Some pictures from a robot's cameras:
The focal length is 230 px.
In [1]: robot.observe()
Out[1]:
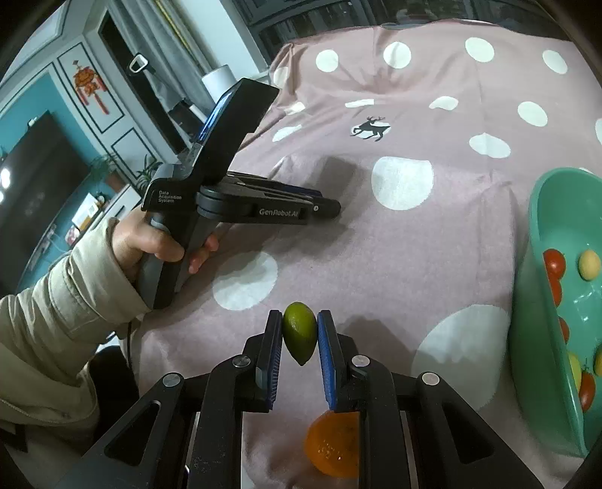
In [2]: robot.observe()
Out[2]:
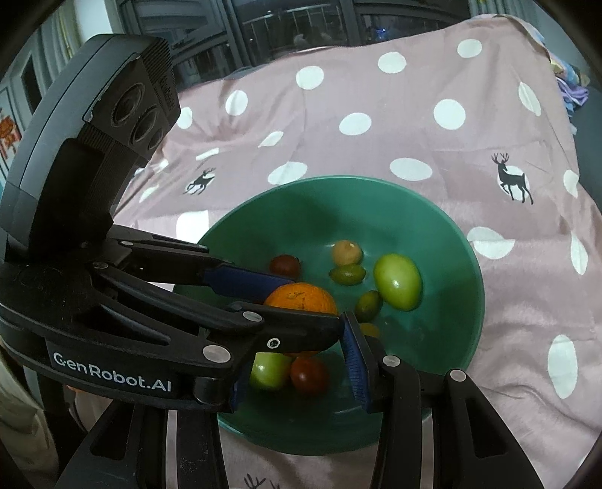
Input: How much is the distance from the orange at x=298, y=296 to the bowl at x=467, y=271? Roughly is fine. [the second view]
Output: 10 cm
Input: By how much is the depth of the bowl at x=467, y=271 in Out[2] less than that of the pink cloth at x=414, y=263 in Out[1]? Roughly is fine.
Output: 5 cm
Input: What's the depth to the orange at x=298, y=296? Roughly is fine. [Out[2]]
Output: 12 cm
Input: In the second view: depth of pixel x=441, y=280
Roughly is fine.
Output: 15 cm
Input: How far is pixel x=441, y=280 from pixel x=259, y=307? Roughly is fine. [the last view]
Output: 14 cm
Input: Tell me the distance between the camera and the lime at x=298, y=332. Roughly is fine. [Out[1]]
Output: 11 cm
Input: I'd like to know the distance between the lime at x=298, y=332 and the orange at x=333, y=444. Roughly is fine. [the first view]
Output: 6 cm
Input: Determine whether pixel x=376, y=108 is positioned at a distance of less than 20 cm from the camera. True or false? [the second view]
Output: False
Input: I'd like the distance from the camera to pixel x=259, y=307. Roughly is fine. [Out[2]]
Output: 9 cm
